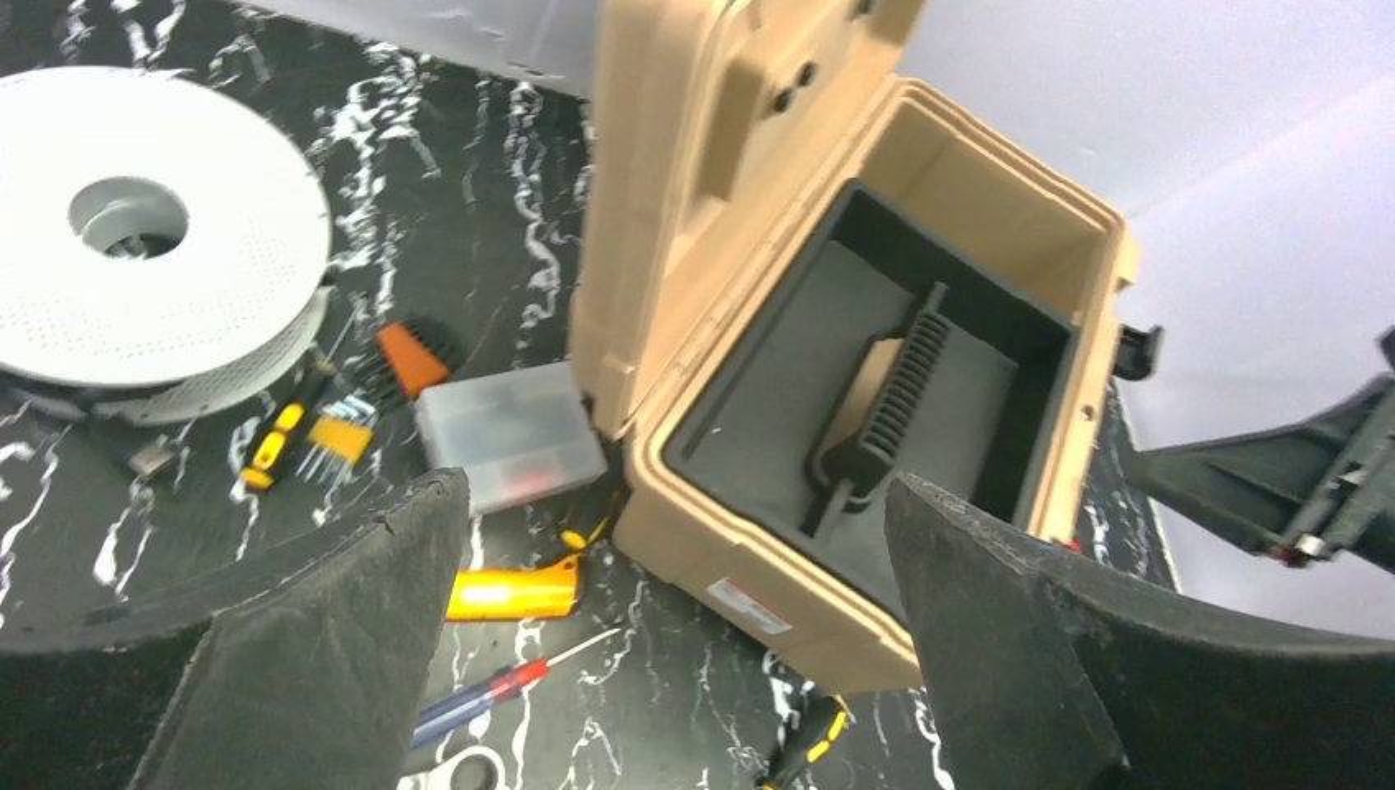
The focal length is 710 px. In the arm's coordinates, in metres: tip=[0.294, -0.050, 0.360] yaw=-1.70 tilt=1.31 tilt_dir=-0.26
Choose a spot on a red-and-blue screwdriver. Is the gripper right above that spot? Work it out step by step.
Red-and-blue screwdriver: pixel (448, 715)
Spot straight below the gripper: (429, 630)
Offset right in the picture ≈ 0.015 m
Offset up in the picture ≈ -0.049 m
Picture right, in the arm's axes = (cos(yaw), sin(yaw)) = (cos(-1.70), sin(-1.70)) = (-0.129, -0.992)
Picture up, in the arm's axes = (-sin(yaw), cos(yaw)) = (0.992, -0.129)
Move = offset right × picture right + offset up × picture up = 0.015 × (-0.129, -0.992) + (-0.049) × (0.992, -0.129) = (-0.051, -0.009) m
Goal = tip + move = (0.294, -0.050) + (-0.051, -0.009) = (0.243, -0.059) m
Length of the move = √((-0.051)² + (-0.009)²) = 0.052 m
Lined up (within 0.02 m)? 0.052 ≥ 0.02, so no
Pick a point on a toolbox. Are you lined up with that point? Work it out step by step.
Toolbox: pixel (854, 275)
Spot straight below the gripper: (429, 630)
Offset right in the picture ≈ 0.253 m
Offset up in the picture ≈ 0.256 m
Picture right, in the arm's axes = (cos(yaw), sin(yaw)) = (cos(-1.70), sin(-1.70)) = (-0.129, -0.992)
Picture up, in the arm's axes = (-sin(yaw), cos(yaw)) = (0.992, -0.129)
Move = offset right × picture right + offset up × picture up = 0.253 × (-0.129, -0.992) + 0.256 × (0.992, -0.129) = (0.221, -0.284) m
Goal = tip + move = (0.294, -0.050) + (0.221, -0.284) = (0.515, -0.334) m
Length of the move = √(0.221² + (-0.284)²) = 0.360 m
Lined up (within 0.02 m)? 0.360 ≥ 0.02, so no
